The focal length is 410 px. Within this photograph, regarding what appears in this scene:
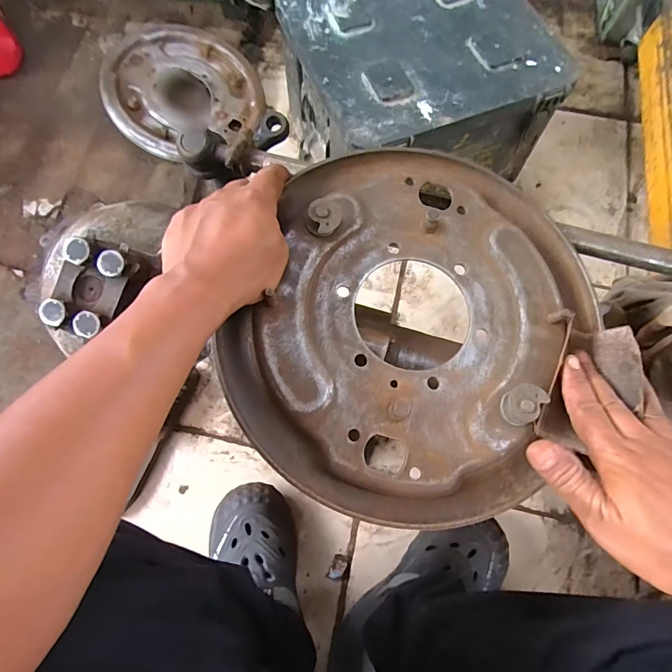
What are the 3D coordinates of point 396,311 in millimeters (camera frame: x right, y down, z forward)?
(106, -43, 714)

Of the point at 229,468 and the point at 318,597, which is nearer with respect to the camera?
the point at 318,597

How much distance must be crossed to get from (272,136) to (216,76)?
0.483 m

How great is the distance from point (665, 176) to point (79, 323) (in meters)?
0.796

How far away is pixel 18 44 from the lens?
2.565 feet

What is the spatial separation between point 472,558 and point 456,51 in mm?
719

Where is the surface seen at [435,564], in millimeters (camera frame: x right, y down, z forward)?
(129, 298, 531)

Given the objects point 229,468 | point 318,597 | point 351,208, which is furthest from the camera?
point 229,468

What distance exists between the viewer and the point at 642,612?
0.287m

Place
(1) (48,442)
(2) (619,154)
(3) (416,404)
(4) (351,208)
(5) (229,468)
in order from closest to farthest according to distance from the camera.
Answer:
(1) (48,442) < (3) (416,404) < (4) (351,208) < (5) (229,468) < (2) (619,154)

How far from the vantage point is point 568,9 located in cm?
88.3

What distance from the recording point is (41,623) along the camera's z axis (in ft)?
0.569

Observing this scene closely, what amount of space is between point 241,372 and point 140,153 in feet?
2.104

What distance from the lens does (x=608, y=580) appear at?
0.562 metres

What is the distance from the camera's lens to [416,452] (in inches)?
11.54

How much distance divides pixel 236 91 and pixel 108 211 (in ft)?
2.007

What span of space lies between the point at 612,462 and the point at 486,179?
0.813 ft

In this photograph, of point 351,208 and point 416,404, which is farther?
point 351,208

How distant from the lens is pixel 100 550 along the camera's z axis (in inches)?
7.73

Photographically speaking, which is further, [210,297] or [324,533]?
[324,533]

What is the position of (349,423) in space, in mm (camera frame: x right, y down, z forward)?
(9, 63, 296)

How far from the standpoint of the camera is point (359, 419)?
0.974ft

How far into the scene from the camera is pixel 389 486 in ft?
0.943
